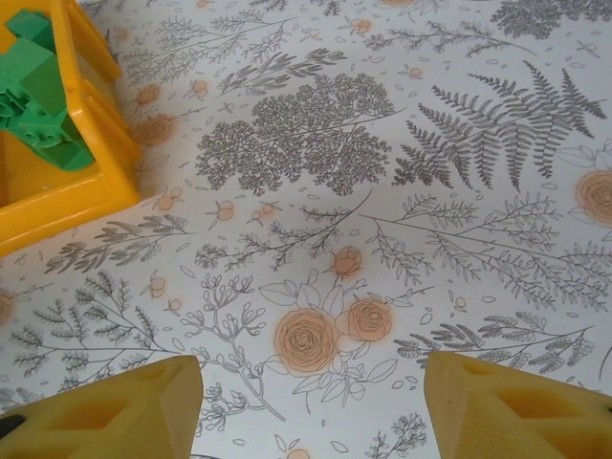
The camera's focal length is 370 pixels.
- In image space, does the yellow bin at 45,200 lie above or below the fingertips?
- The yellow bin at 45,200 appears above the fingertips in the image.
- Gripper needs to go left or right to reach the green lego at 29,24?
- Should be left.
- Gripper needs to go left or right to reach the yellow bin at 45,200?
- Should be left.
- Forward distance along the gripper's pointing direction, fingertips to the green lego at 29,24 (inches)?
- Approx. 9.0in.
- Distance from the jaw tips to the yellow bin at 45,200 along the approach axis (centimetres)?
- The yellow bin at 45,200: 15.2cm.
